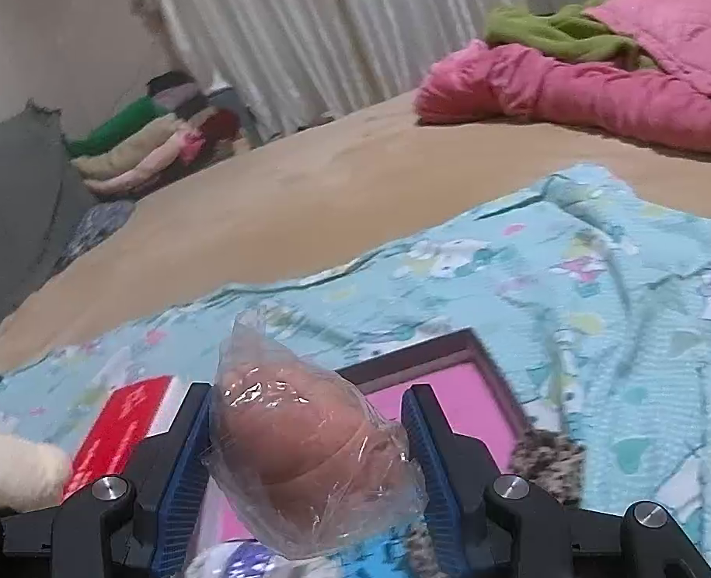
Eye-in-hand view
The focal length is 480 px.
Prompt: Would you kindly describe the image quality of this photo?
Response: Slightly soft and grainy

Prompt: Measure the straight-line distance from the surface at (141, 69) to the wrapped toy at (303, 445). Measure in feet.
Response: Approx. 9.8 ft.

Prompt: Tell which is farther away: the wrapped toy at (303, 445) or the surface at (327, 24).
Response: The surface at (327, 24).

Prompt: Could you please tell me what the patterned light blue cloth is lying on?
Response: The patterned light blue cloth is lying on a flat tan surface.

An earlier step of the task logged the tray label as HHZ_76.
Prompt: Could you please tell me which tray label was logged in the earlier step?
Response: The tray label logged in the earlier step was HHZ_76.

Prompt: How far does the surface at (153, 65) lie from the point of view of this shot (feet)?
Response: Approx. 8.1 ft.

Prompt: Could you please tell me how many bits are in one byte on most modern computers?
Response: Eight bits

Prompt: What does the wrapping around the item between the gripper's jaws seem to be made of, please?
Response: It seems to be made of thin, clear plastic.

